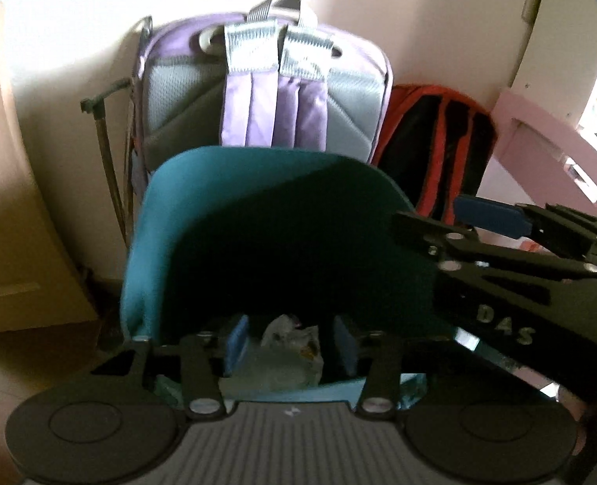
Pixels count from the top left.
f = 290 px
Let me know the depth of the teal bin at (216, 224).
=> 31.7 centimeters.
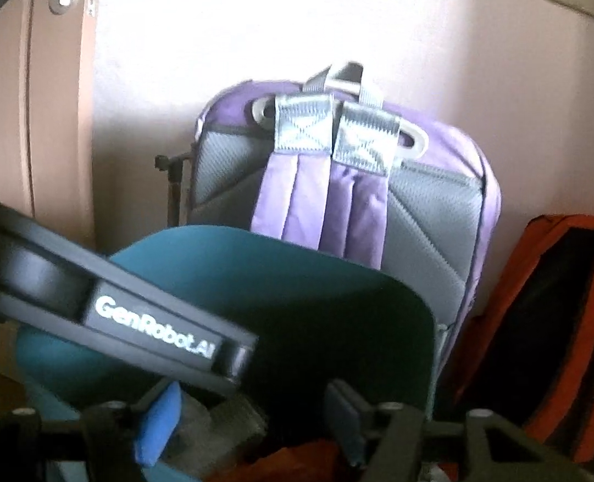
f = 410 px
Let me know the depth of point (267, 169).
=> 33.8 centimeters.
